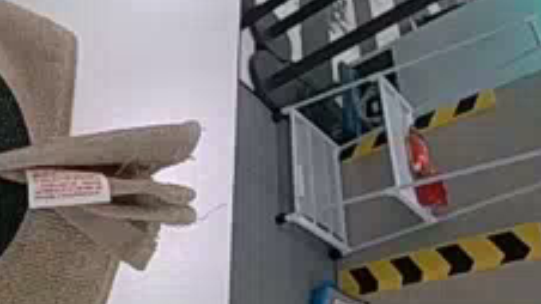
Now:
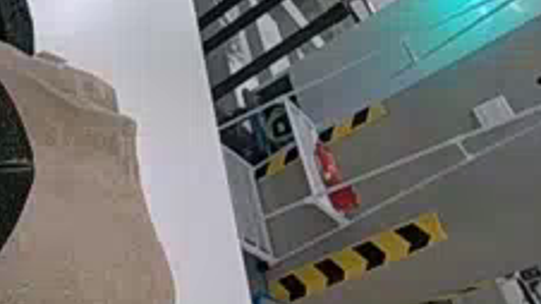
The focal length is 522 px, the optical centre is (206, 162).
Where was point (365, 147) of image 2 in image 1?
[467, 138]
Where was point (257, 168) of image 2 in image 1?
[343, 149]
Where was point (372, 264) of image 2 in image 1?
[456, 270]
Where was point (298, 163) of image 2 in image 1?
[385, 149]
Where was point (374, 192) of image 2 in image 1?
[469, 191]
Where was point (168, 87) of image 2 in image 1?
[170, 64]
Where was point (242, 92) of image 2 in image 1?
[338, 63]
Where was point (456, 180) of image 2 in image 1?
out of view
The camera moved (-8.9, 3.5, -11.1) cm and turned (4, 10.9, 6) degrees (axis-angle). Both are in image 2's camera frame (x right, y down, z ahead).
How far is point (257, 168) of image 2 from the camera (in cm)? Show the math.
In image 1: (343, 149)
Lens distortion: small
Corrected for the turn = (343, 149) rotated by (-4, -10.9, -6) degrees = (241, 177)
Parallax in x = 241 - 257 = -16 px
Pixels from centre = 241 - 206 = 35 px
Depth = (focal length * move right - pixels from centre * move ahead) / parallax = (522 * (-8.9) - 35 * (-11.1)) / (-16) = (-4645.8 - (-388.5)) / (-16) = -4257.3 / (-16) = 266.1 cm
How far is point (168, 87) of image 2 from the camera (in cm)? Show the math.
In image 1: (170, 64)
Lens distortion: small
Corrected for the turn = (170, 64) rotated by (-4, -10.9, -6) degrees = (60, 108)
Parallax in x = 60 - 168 = -108 px
Pixels from centre = 60 - 206 = -146 px
Depth = (focal length * move right - pixels from centre * move ahead) / parallax = (522 * (-8.9) - (-146) * (-11.1)) / (-108) = (-4645.8 - 1620.6) / (-108) = -6266.4 / (-108) = 58.0 cm
